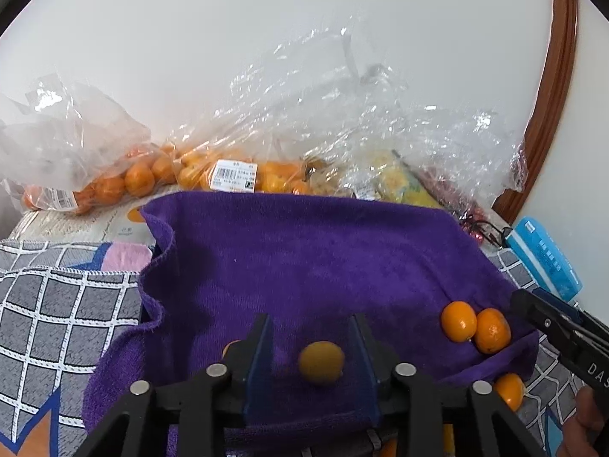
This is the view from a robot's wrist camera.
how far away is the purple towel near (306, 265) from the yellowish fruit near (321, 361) Just about 10.5 centimetres.
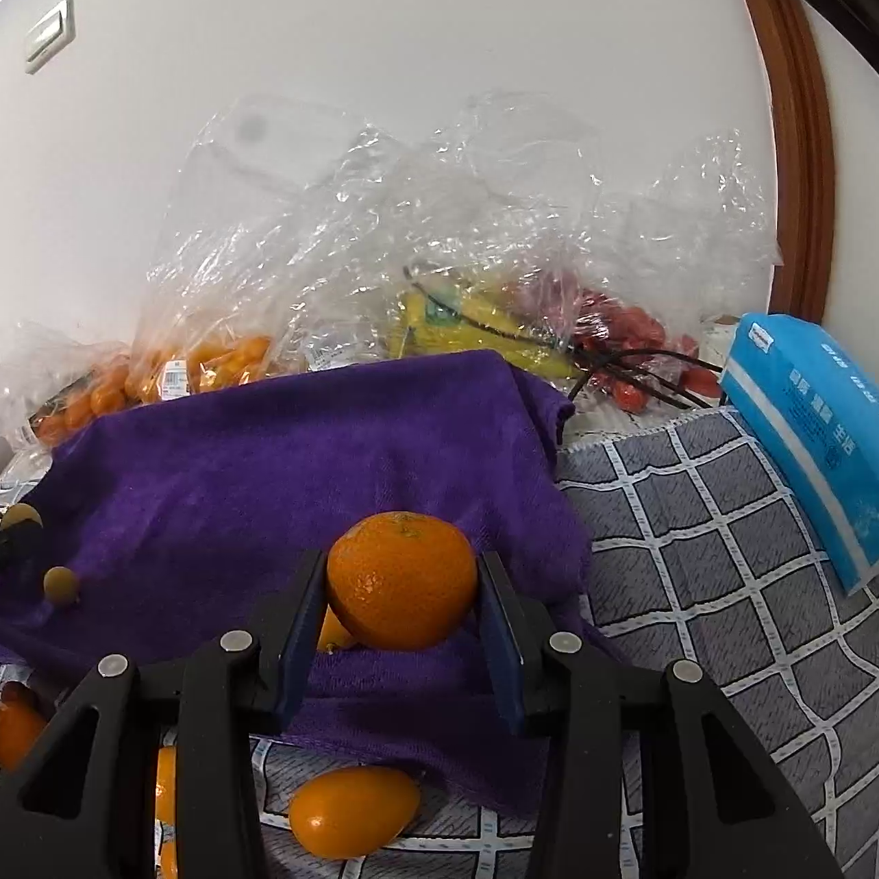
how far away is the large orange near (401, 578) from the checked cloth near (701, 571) Just about 14.2 centimetres.
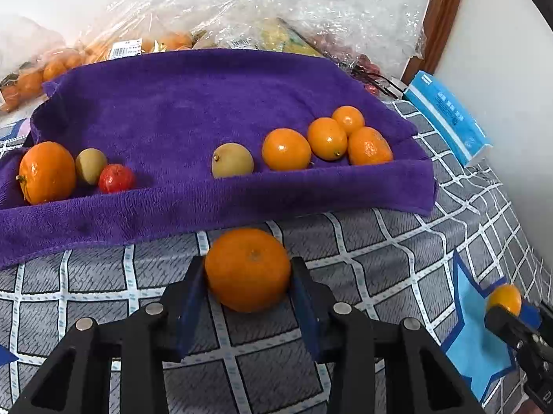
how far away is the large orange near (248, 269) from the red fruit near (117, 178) Just about 9.1 centimetres.
